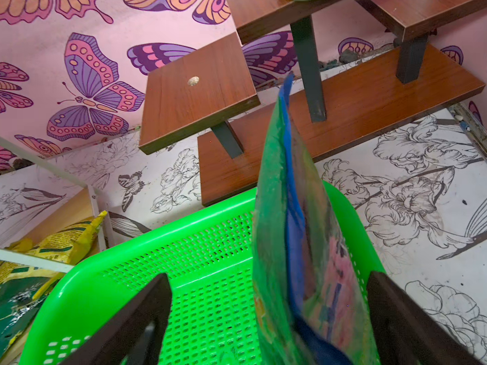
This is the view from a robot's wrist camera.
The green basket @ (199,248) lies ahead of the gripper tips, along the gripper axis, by 15 centimetres.
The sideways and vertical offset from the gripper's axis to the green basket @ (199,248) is 9 centimetres left and 15 centimetres down.
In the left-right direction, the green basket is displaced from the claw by 9 centimetres left.
